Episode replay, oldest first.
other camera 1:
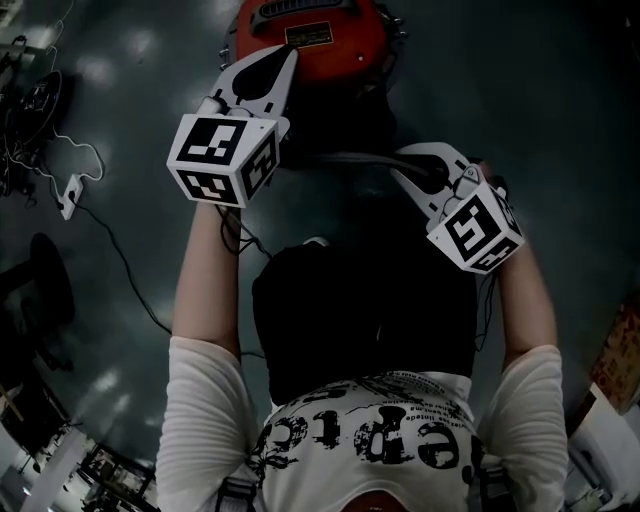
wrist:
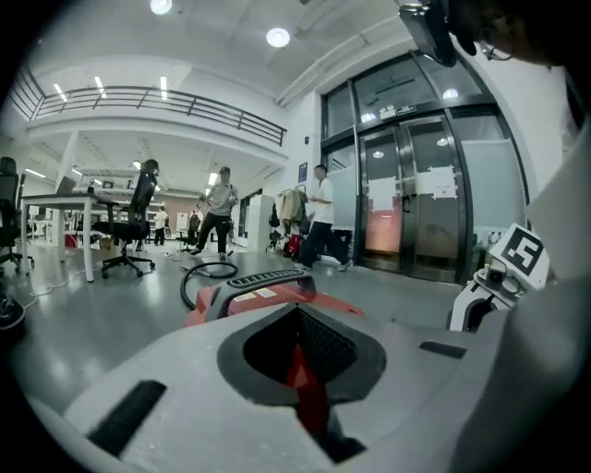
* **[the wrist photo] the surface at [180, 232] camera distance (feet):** 10.8
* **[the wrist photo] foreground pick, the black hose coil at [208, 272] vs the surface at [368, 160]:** black hose coil at [208, 272]
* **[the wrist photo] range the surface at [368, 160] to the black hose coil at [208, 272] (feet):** 10.1
